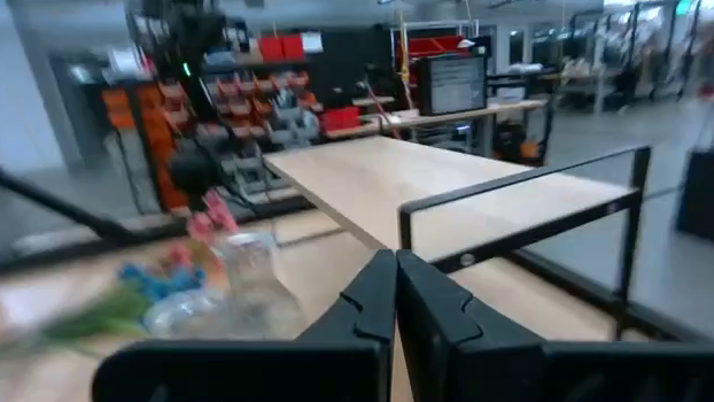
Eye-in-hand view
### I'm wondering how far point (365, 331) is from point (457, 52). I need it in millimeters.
2670 millimeters

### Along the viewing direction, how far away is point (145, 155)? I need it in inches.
93.1 inches

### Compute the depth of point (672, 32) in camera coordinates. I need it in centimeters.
415.0 centimeters

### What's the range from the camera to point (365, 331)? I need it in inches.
2.4 inches

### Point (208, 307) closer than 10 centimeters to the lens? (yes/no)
no

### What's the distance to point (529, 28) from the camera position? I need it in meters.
4.530 meters

